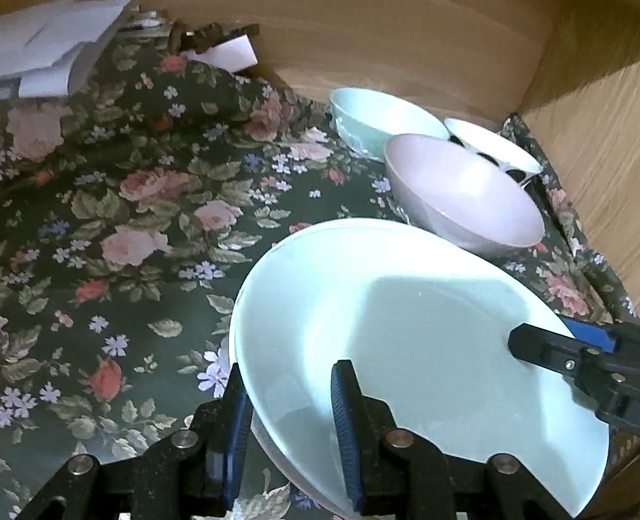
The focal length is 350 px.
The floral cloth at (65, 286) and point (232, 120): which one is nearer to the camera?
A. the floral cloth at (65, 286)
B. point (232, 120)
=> A
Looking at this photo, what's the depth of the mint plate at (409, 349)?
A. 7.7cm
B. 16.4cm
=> B
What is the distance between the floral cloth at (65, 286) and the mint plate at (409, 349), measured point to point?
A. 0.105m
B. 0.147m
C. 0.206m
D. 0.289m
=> C
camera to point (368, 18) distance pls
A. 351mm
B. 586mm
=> A
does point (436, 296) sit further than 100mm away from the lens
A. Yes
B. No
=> A
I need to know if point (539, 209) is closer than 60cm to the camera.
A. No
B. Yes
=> B
